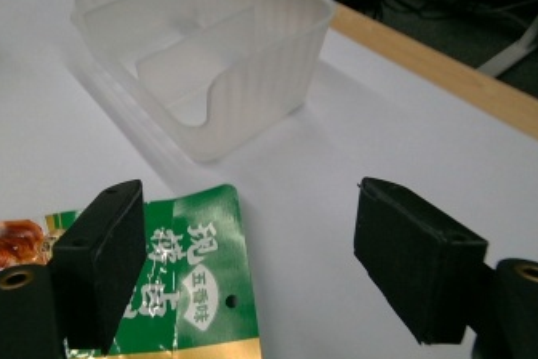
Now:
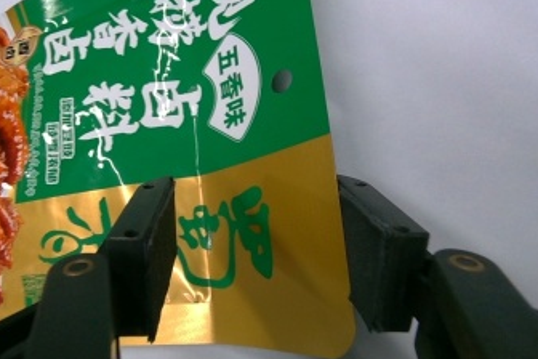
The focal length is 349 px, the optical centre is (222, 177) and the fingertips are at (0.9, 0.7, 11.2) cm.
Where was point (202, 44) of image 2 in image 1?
[182, 265]
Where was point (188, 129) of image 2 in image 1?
[169, 318]
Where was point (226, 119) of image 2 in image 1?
[195, 316]
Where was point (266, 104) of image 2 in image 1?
[221, 313]
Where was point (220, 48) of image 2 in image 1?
[194, 271]
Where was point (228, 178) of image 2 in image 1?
[194, 355]
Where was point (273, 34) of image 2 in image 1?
[226, 271]
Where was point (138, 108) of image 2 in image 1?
[137, 300]
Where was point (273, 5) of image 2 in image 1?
[227, 255]
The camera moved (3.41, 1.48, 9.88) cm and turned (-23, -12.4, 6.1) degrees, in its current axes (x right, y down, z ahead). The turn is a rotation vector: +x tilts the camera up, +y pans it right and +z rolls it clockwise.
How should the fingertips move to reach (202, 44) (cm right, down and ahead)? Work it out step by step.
Match in image 1: (182, 265)
Lens distortion: small
Corrected for the turn = (182, 265) rotated by (23, 12.4, -6.1) degrees = (261, 122)
Parallax in y = 122 − 44 = 78 px
Pixels from centre = 122 − 177 = -55 px
Depth = (focal length × move down − pixels from centre × move ahead) / parallax = (349 × 1.48 − (-55) × 9.88) / 78 = (516.52 − (-543.4)) / 78 = 1059.92 / 78 = 13.6 cm
Right of the camera = (x − centre x) × depth / focal length = (202 − 222) × 13.6 / 349 = -0.8 cm
Down from the camera = (y − centre y) × depth / focal length = (44 − 177) × 13.6 / 349 = -5.2 cm
From the fingertips = (right, down, depth) − fingertips = (-0.8, -5.2, 13.6) − (0.9, 0.7, 11.2) = (-1.7, -5.9, 2.4) cm
Between the fingers? no
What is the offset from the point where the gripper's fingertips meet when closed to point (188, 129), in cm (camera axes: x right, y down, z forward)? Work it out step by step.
Match in image 1: (169, 318)
Lens distortion: small
Corrected for the turn = (169, 318) rotated by (23, 12.4, -6.1) degrees = (254, 171)
Parallax in x = 254 − 188 = 66 px
Pixels from centre = 254 − 222 = 32 px
Depth = (focal length × move right − pixels from centre × move ahead) / parallax = (349 × 3.41 − 32 × 9.88) / 66 = (1190.09 − 316.16) / 66 = 873.93 / 66 = 13.2 cm
Right of the camera = (x − centre x) × depth / focal length = (188 − 222) × 13.2 / 349 = -1.3 cm
Down from the camera = (y − centre y) × depth / focal length = (129 − 177) × 13.2 / 349 = -1.8 cm
From the fingertips = (right, down, depth) − fingertips = (-1.3, -1.8, 13.2) − (0.9, 0.7, 11.2) = (-2.2, -2.5, 2.0) cm
Between the fingers? no
